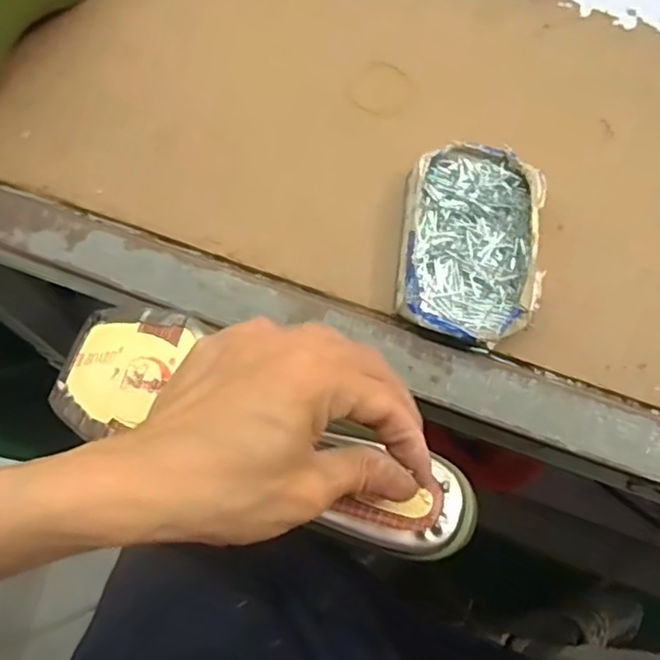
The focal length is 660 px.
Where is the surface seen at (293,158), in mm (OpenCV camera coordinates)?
(-25, -118, 452)

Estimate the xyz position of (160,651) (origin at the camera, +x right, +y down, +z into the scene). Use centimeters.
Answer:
(-12.9, 24.5, 50.2)

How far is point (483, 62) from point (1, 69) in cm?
34.3

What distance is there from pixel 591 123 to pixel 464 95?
89 mm

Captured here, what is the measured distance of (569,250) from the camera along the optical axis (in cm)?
41.6

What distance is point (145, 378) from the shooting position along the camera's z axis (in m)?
0.310

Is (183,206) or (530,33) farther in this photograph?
(530,33)

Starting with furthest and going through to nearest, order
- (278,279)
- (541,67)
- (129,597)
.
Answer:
(129,597) > (541,67) > (278,279)

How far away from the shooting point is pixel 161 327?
0.326 metres

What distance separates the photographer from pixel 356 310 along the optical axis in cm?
40.6

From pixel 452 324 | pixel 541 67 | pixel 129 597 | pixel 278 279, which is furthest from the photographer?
pixel 129 597

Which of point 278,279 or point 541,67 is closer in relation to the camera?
point 278,279

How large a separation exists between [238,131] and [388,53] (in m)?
0.125

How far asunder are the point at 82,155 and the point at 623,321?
371 mm

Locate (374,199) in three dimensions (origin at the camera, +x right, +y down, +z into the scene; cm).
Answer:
(3.0, -8.7, 43.8)

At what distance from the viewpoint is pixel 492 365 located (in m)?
0.392

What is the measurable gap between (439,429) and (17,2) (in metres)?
0.530

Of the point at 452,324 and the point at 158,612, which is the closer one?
the point at 452,324

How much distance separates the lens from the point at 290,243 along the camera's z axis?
1.409 feet

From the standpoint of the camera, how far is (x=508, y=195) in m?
0.419

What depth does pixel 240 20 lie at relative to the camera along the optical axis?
1.623ft

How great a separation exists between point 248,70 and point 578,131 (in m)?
0.237

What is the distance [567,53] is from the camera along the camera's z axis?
0.479 meters
